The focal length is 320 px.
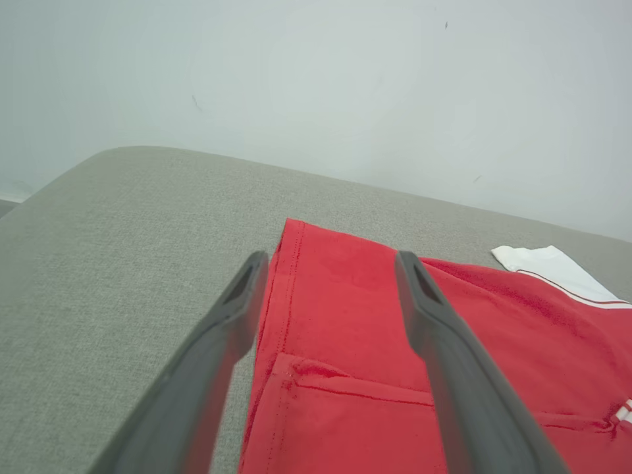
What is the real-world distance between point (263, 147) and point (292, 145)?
0.058 meters

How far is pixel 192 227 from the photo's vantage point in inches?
12.21

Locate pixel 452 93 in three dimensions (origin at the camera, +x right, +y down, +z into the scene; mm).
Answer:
(247, -262, 563)

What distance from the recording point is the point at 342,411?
19.1 cm

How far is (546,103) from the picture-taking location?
570 millimetres

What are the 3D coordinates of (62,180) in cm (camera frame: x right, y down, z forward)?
(-29.1, -6.5, 36.4)

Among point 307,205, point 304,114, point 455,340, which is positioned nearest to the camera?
point 455,340

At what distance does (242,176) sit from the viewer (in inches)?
16.42

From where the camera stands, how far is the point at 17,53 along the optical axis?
53.0cm

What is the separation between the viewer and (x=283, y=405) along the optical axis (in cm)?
18.4

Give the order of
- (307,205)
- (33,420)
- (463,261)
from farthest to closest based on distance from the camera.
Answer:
1. (307,205)
2. (463,261)
3. (33,420)

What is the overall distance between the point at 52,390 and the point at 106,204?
195mm

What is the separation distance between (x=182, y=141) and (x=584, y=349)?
2.208ft

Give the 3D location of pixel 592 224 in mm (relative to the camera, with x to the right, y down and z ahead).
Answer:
(657, -28, 723)

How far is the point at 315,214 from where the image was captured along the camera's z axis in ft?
1.210

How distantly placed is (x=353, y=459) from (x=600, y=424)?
0.194 meters

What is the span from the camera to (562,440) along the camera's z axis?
0.670 feet

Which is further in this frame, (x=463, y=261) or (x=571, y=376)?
(x=463, y=261)

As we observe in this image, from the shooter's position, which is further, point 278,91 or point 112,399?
point 278,91

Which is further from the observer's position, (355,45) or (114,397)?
(355,45)

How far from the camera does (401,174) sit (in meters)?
0.656

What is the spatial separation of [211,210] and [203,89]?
1.122ft

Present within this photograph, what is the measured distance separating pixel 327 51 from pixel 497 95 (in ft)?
1.051
